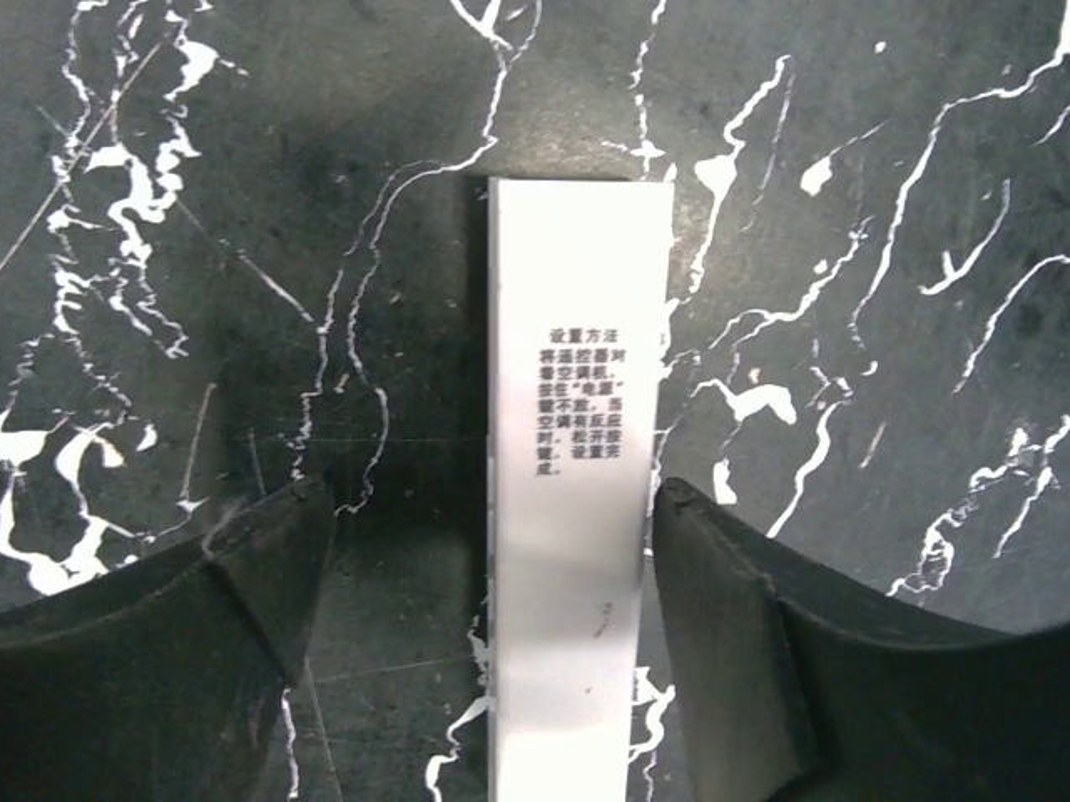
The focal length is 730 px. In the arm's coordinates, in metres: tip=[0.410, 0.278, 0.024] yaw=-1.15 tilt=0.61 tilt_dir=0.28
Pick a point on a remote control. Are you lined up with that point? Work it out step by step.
Remote control: pixel (575, 502)
Spot straight below the gripper: (486, 494)
Offset right in the picture ≈ 0.015 m
Offset up in the picture ≈ 0.005 m
Picture right, in the arm's axes = (cos(yaw), sin(yaw)) = (cos(-1.15), sin(-1.15)) = (0.408, -0.913)
Picture up, in the arm's axes = (-sin(yaw), cos(yaw)) = (0.913, 0.408)
Move = offset right · picture right + offset up · picture up = 0.015 · (0.408, -0.913) + 0.005 · (0.913, 0.408) = (0.011, -0.012) m
Target = tip + move = (0.410, 0.278) + (0.011, -0.012) = (0.421, 0.266) m
Length of the move = √(0.011² + (-0.012)²) = 0.016 m
Lined up (within 0.02 m)? 0.016 < 0.02, so yes
